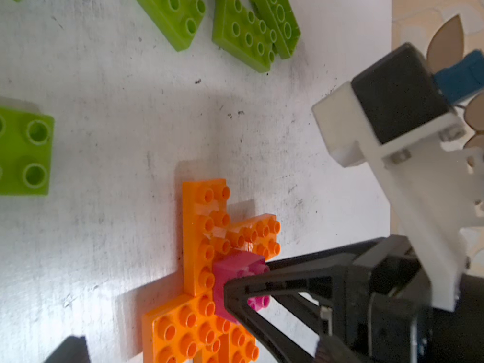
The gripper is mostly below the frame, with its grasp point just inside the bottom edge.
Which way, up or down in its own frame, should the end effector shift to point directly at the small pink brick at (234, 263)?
down
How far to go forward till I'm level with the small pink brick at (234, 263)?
about 95 millimetres
